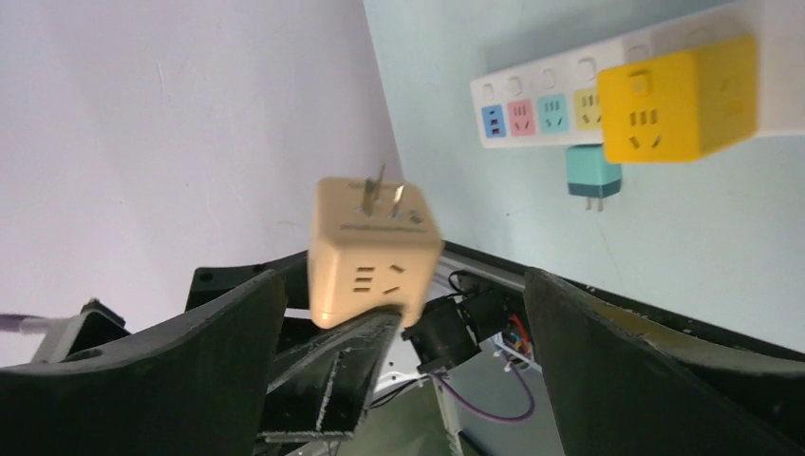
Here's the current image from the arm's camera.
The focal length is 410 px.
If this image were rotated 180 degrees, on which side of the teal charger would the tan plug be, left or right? right
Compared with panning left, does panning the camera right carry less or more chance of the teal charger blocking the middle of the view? more
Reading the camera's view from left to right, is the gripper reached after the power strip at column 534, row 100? no
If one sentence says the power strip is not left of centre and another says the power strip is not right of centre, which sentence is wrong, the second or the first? the second
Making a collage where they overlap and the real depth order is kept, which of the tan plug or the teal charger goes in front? the tan plug
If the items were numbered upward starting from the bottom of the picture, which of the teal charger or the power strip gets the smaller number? the teal charger
